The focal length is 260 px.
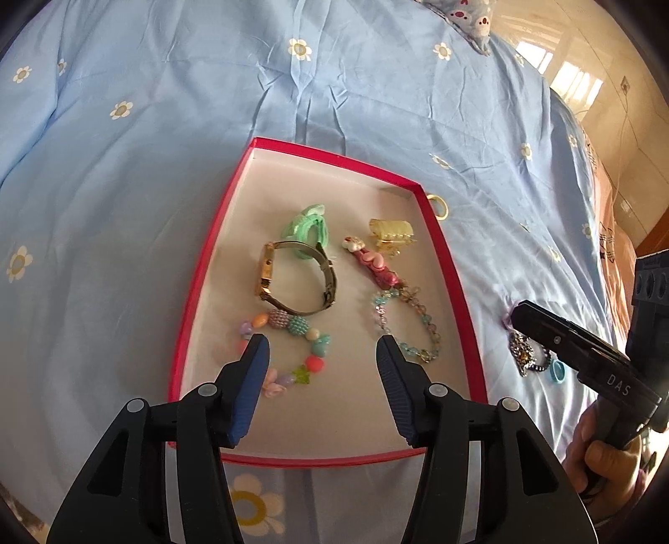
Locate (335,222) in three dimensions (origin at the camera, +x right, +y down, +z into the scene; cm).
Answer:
(1.2, -5.1, 24.5)

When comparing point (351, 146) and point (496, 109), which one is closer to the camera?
point (351, 146)

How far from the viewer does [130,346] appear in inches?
5.22

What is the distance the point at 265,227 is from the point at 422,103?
44.6 cm

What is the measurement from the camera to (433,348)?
0.646ft

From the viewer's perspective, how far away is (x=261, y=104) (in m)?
0.343

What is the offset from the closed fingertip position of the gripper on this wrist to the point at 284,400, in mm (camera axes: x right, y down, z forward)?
(-23, 42, 14)

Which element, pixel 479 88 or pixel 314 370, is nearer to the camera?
pixel 314 370

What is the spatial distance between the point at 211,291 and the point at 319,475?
0.142 metres

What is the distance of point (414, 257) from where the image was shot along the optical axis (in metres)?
0.252

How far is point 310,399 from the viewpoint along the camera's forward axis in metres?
0.150

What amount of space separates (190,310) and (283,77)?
0.409m

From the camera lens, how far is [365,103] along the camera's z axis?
0.394 metres

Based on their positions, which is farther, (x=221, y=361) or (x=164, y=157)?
(x=164, y=157)

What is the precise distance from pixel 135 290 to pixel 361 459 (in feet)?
0.620

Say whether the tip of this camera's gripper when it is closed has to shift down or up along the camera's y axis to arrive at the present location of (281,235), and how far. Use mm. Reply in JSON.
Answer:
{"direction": "up", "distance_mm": 68}

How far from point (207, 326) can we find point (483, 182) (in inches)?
20.67

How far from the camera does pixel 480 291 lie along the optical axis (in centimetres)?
25.5

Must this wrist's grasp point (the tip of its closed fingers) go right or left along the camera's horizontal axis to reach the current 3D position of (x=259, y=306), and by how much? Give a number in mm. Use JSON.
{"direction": "left", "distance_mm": 44}

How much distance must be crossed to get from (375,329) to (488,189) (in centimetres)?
42.3

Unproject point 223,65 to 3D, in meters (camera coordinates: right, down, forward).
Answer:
(-0.166, -0.353, 0.304)

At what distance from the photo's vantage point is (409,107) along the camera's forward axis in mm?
414

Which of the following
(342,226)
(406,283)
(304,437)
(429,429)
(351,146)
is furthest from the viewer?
(351,146)

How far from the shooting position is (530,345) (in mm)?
229

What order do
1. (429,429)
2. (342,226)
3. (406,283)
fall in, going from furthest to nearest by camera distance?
(342,226)
(406,283)
(429,429)

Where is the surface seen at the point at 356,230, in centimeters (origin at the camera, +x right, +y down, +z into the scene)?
(3.4, -4.4, 24.8)

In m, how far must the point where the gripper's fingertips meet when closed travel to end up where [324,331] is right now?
0.051
